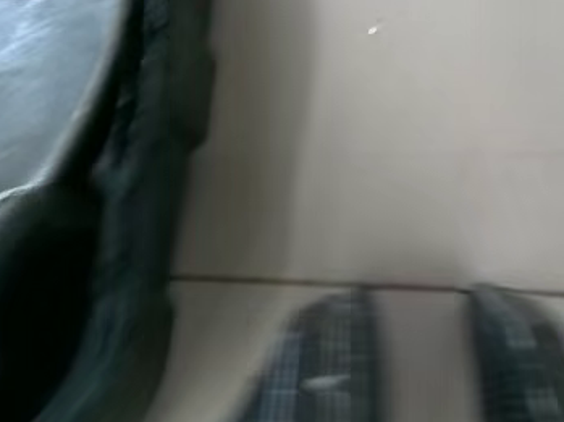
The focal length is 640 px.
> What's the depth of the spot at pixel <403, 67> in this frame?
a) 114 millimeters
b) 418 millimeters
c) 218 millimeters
a) 114 millimeters
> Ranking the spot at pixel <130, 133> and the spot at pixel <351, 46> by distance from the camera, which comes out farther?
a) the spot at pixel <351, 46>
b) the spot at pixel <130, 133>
a) the spot at pixel <351, 46>
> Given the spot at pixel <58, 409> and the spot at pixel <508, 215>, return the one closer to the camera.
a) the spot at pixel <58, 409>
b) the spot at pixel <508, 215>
a) the spot at pixel <58, 409>
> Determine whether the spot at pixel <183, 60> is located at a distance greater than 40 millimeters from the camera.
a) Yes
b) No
a) Yes
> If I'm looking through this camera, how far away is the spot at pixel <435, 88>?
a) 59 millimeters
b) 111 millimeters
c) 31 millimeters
b) 111 millimeters
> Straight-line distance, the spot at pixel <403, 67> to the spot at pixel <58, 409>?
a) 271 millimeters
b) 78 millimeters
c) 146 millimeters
b) 78 millimeters
